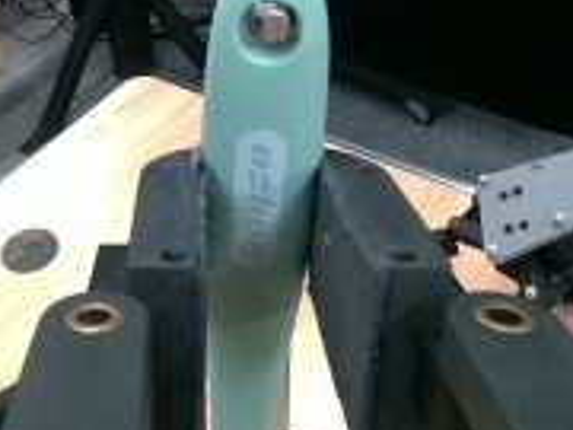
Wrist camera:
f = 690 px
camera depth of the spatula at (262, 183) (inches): 4.2
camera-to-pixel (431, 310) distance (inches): 3.2
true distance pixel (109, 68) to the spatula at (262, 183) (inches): 71.5
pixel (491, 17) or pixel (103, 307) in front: pixel (103, 307)
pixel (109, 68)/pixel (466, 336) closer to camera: pixel (466, 336)
